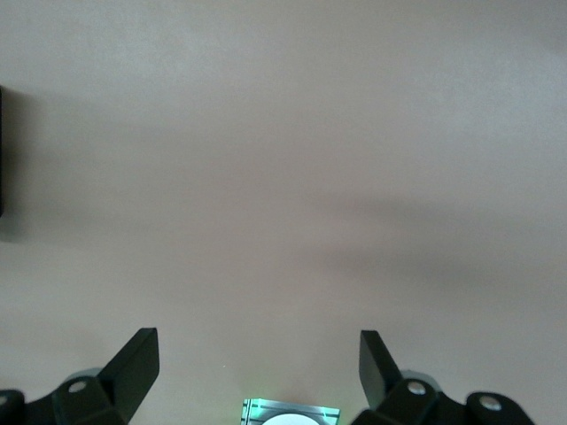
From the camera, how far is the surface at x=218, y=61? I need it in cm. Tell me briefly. Approximately 50.0 cm.
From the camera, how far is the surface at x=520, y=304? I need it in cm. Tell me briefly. Approximately 60.9 cm.
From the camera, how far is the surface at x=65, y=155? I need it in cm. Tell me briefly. Approximately 54.1 cm.
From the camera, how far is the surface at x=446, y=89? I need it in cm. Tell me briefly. Approximately 50.8 cm.
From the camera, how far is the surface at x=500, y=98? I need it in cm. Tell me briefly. Approximately 51.0 cm.
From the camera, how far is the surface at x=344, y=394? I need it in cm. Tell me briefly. Approximately 66.9 cm.
